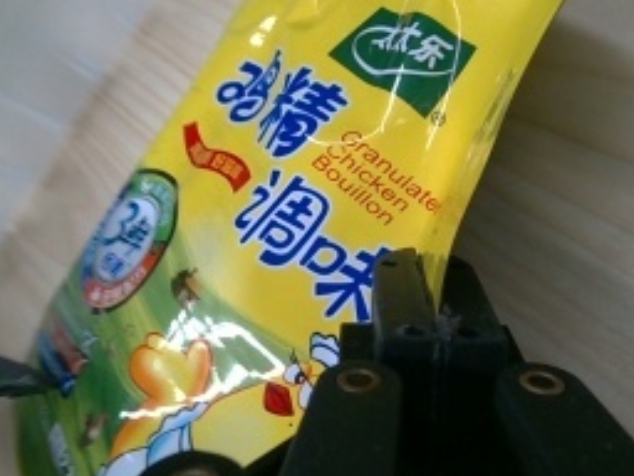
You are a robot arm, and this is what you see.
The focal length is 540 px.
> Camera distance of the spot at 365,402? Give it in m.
0.064 m
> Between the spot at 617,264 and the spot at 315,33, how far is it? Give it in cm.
8.1 cm
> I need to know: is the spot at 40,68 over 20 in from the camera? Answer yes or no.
No
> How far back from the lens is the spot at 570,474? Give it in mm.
51 mm
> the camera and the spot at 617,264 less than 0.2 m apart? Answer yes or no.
Yes
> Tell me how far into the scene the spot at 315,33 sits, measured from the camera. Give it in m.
0.120 m
